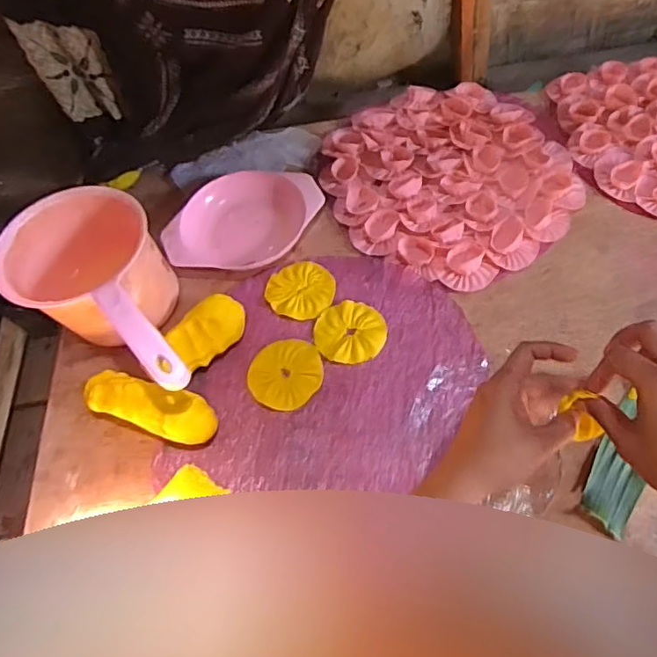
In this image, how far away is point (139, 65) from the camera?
0.742 m

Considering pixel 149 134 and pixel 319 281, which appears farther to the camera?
pixel 149 134

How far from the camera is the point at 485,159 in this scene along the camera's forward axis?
68.6cm

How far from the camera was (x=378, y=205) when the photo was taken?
0.684m

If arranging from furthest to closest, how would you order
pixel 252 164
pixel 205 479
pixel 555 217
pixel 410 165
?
pixel 252 164
pixel 410 165
pixel 555 217
pixel 205 479

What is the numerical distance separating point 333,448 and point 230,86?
484 millimetres

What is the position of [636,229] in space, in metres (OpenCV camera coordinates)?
(0.380, -0.122, 0.603)

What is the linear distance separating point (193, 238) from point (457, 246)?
32.2cm

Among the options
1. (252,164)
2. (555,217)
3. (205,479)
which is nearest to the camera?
(205,479)

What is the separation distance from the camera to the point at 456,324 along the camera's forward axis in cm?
60.4

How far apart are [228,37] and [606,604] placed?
2.819ft

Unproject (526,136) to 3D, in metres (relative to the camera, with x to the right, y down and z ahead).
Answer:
(0.272, -0.264, 0.689)

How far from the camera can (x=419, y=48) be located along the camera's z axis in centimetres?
83.9

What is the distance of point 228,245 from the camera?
0.706 meters

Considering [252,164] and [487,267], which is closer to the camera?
[487,267]

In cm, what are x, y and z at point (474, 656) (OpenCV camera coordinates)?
(19.5, 41.7, 71.4)

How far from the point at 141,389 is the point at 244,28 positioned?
44.2cm

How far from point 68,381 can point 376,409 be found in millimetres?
337

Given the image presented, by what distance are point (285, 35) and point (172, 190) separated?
0.256 m

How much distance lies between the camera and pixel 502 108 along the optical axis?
2.339 feet

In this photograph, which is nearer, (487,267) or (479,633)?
(487,267)

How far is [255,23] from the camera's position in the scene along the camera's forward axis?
0.671 m

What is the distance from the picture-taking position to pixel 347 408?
0.585 metres
